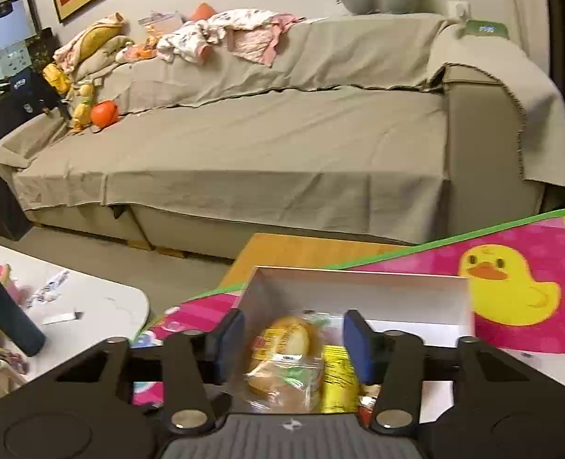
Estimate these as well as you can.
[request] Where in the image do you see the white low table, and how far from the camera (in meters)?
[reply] (99, 307), 0.603 metres
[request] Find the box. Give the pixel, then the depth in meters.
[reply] (356, 293), 0.307 metres
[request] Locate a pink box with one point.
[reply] This photo doesn't show any pink box.
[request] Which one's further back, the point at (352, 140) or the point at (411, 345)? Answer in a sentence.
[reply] Checking the point at (352, 140) against the point at (411, 345), the farther from the camera turns out to be the point at (352, 140).
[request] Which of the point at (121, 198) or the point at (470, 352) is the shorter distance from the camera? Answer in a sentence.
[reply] In the comparison between the point at (121, 198) and the point at (470, 352), the closer to the camera is the point at (470, 352).
